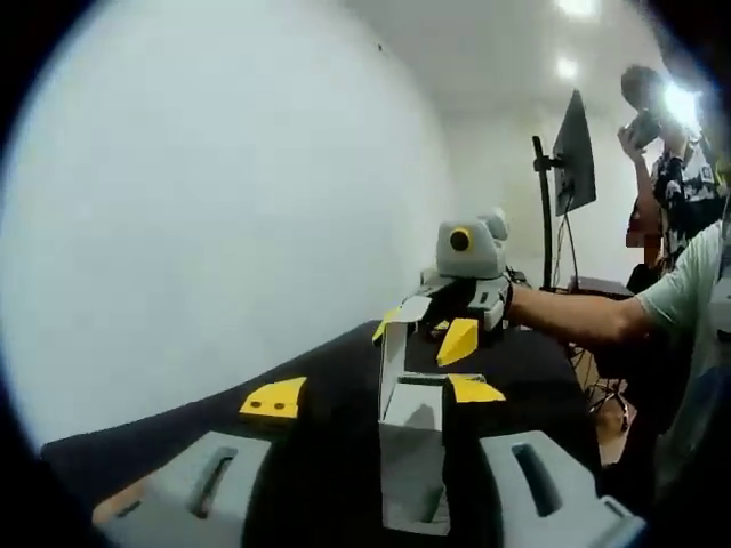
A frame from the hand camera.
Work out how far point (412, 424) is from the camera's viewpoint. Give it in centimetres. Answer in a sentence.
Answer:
It's roughly 11.9 cm from the lens.
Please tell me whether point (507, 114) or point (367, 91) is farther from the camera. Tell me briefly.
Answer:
Probably point (507, 114).
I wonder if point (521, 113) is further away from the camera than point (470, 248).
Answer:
yes
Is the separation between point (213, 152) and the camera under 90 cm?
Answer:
yes
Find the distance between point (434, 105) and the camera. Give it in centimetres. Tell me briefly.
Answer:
192.7 cm.
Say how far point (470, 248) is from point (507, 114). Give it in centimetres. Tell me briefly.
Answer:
About 258.2 cm, straight-line.
